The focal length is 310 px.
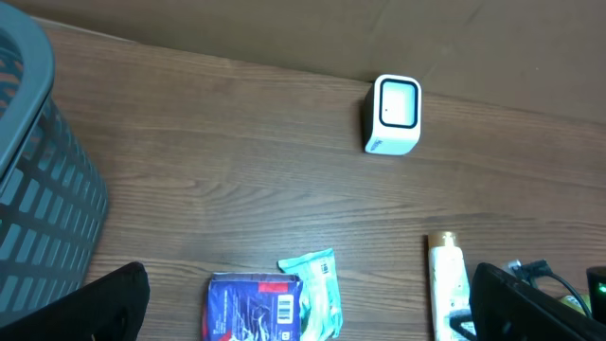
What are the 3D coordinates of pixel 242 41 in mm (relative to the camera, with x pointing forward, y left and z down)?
(561, 114, -238)

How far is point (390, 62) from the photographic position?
0.59 meters

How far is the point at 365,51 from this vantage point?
56.9 cm

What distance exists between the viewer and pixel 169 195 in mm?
472

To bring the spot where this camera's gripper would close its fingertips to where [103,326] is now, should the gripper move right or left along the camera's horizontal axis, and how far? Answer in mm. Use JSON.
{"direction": "left", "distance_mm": 50}

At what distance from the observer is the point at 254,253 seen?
466mm

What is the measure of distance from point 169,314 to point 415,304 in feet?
1.20

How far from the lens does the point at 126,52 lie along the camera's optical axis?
0.55 meters

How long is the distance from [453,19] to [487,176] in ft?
1.01

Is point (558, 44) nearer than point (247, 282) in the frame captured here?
No

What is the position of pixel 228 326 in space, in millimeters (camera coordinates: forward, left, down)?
(378, 95, 192)

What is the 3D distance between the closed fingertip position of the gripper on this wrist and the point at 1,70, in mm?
324

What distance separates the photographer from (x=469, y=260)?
1.753ft

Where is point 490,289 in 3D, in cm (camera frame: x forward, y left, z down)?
(8.0, -4.9, 3.1)

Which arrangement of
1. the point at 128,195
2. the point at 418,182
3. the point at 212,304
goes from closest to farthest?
the point at 212,304 → the point at 128,195 → the point at 418,182

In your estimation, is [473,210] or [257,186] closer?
[257,186]

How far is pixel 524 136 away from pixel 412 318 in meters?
0.48

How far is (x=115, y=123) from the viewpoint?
0.50 m

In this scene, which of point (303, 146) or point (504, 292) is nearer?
point (504, 292)

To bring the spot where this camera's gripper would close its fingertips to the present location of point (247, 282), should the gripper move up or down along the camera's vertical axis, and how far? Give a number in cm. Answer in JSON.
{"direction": "down", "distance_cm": 11.3}

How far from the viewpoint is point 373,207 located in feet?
1.75

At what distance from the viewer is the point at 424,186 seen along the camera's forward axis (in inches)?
22.54

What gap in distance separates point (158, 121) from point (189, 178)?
0.12 m

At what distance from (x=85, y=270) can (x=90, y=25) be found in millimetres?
434

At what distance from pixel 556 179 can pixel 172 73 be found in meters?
0.80

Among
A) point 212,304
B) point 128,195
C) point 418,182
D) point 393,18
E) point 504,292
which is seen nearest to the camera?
point 504,292

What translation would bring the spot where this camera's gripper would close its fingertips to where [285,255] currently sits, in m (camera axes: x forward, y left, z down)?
(0.379, 0.029, 0.096)
